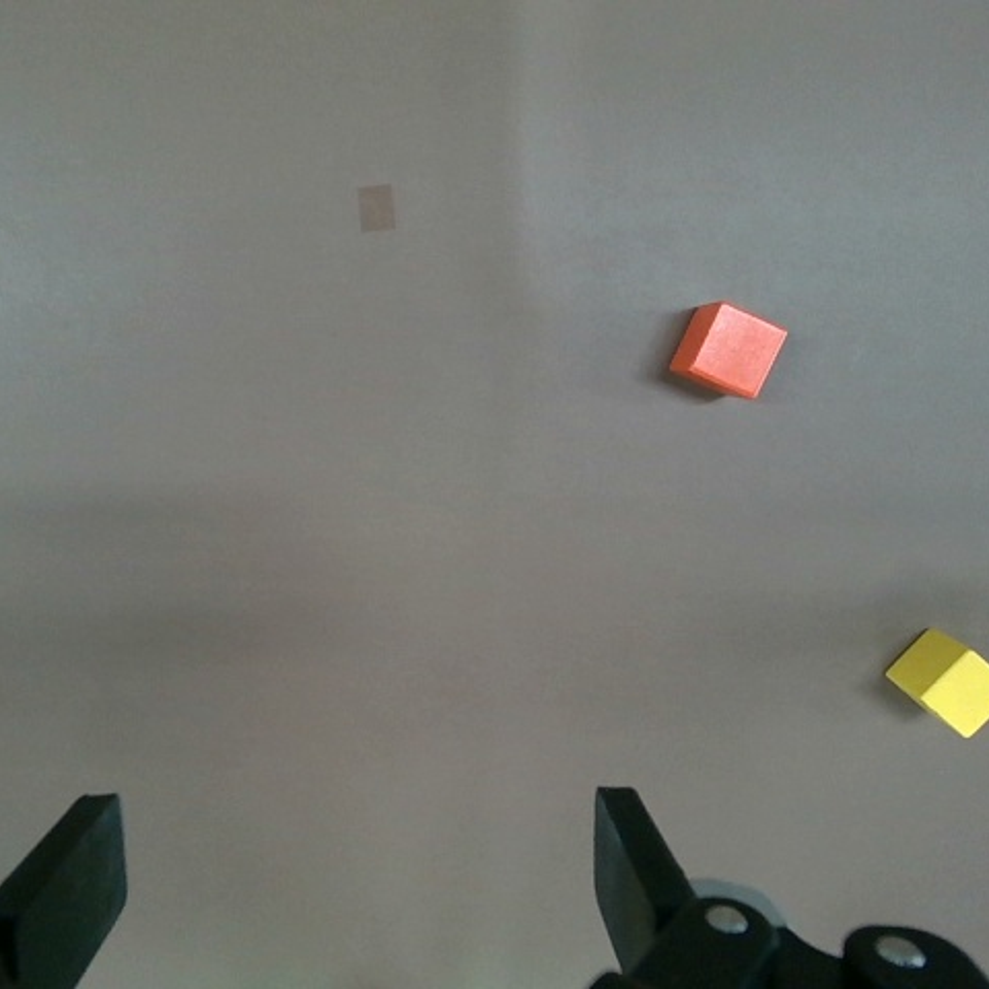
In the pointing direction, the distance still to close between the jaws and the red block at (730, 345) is 36.9 cm.
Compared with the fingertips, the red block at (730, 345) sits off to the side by 21.6 cm to the right.
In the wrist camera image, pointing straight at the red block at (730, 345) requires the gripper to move up.
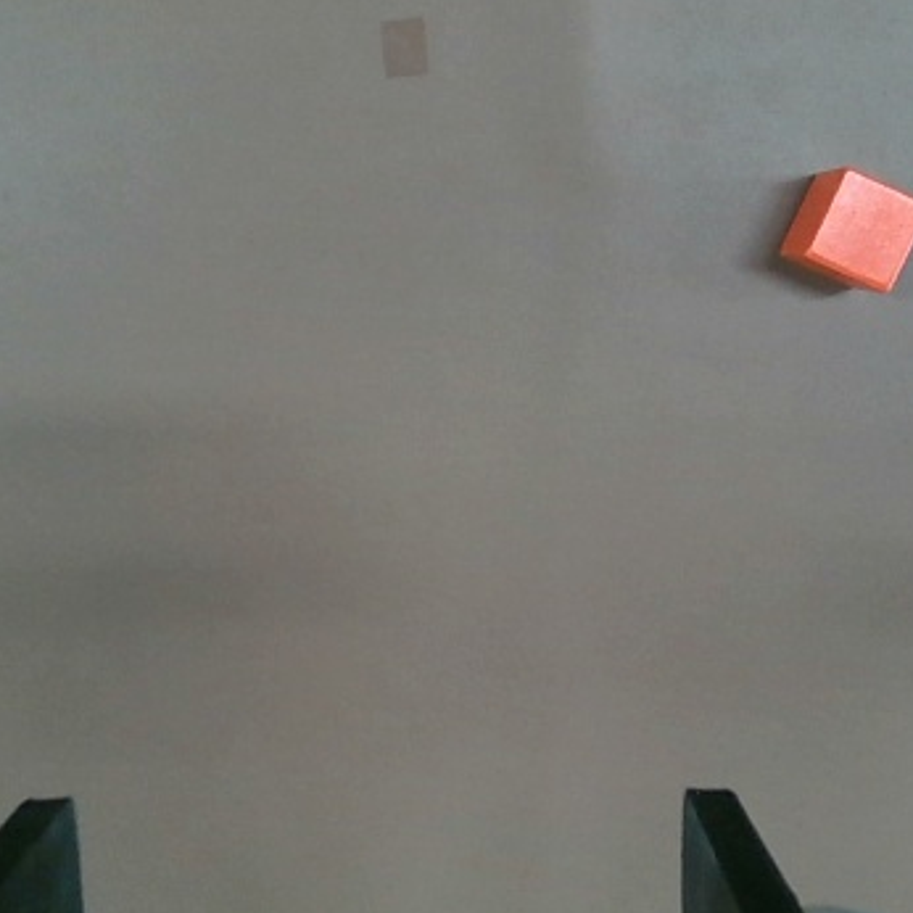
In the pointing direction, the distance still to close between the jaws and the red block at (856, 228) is 36.9 cm.
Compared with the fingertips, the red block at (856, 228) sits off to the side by 21.6 cm to the right.
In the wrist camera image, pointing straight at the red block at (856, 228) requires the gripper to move up.
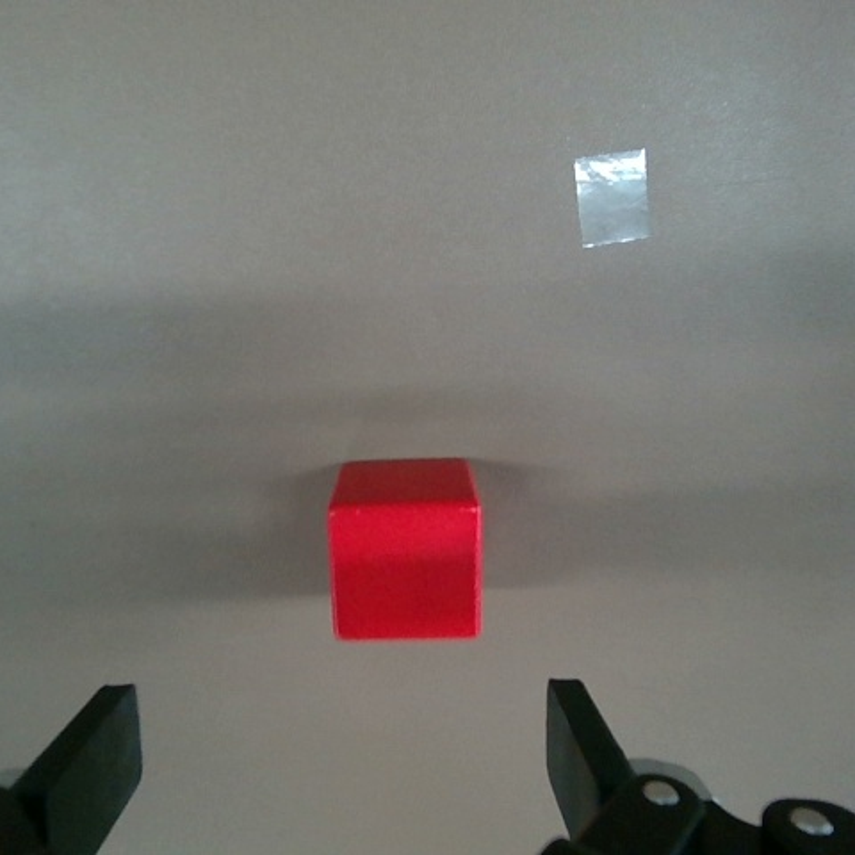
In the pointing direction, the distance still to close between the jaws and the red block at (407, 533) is 5.9 cm.
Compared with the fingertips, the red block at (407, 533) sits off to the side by 1.6 cm to the right.
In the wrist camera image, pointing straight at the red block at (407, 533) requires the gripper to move up.
